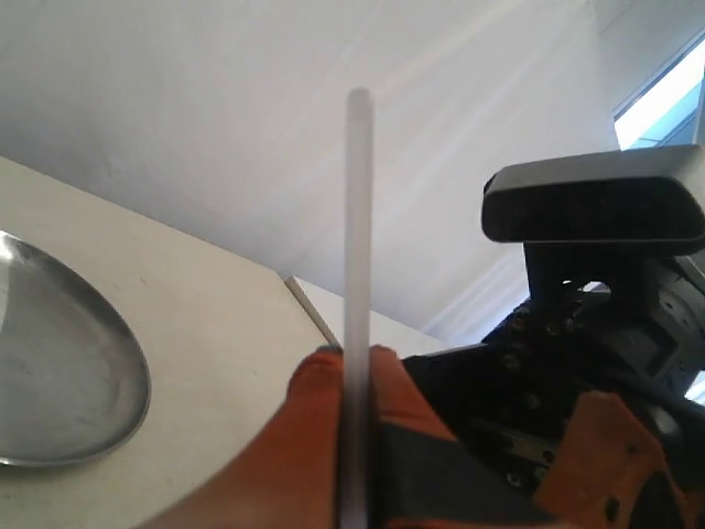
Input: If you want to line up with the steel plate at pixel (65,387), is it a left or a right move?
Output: left
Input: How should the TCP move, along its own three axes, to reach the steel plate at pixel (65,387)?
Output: left 23.9 cm, down 20.3 cm and forward 28.4 cm
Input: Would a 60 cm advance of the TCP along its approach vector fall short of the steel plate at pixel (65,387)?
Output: no
